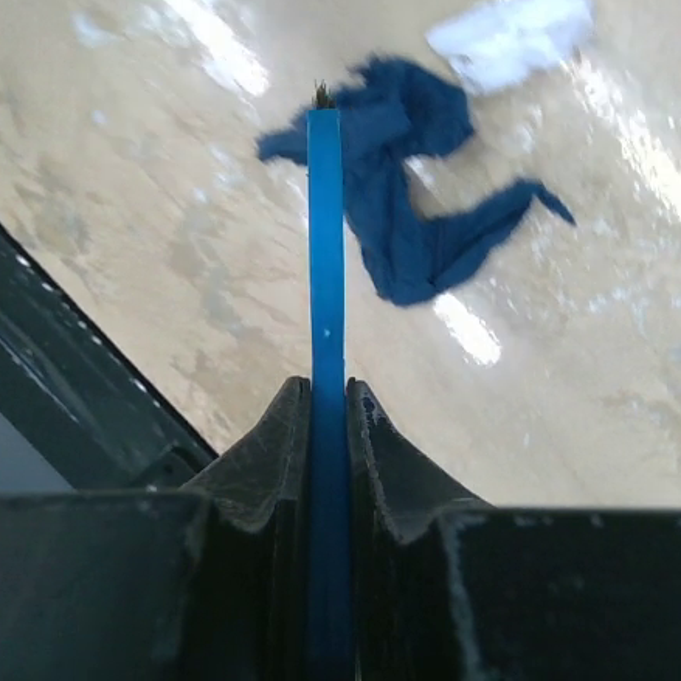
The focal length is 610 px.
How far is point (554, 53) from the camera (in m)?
0.270
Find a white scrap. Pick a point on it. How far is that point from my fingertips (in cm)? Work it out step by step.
Where the fingertips would meet: at (330, 391), depth ≈ 14.9 cm
White scrap: at (504, 41), depth ≈ 27.6 cm
Ahead = object depth − fingertip depth = 27.6 − 14.9 = 12.7 cm
Right of the fingertips ≈ 7.8 cm
Down from the fingertips ≈ -14.4 cm
Total distance = √(ahead² + right² + down²) = √(12.7² + 7.8² + (-14.4)²) = 20.7 cm
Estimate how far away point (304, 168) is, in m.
0.337
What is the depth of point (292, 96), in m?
0.326
